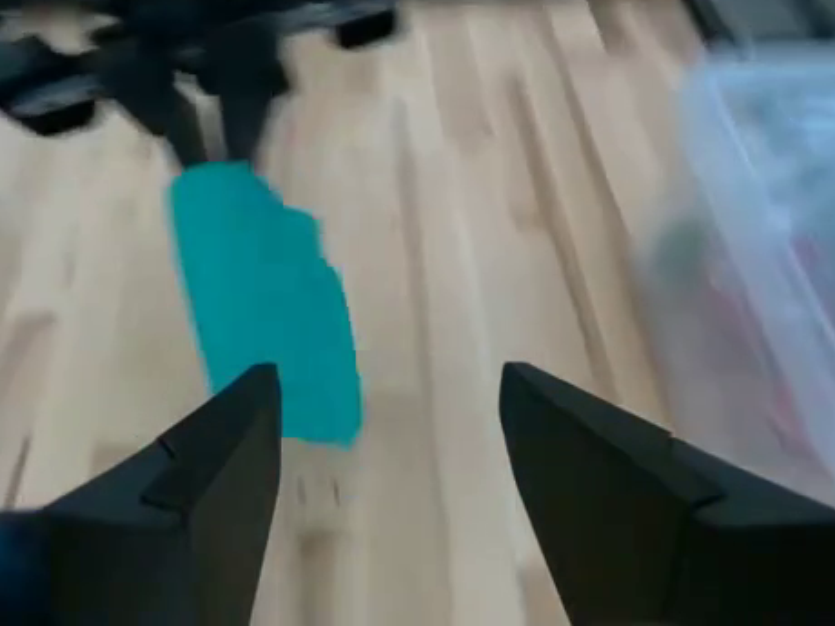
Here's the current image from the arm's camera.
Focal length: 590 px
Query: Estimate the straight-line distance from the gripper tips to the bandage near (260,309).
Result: 14.6 centimeters
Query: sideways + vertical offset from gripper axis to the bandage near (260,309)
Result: left 4.3 centimeters and down 3.6 centimeters
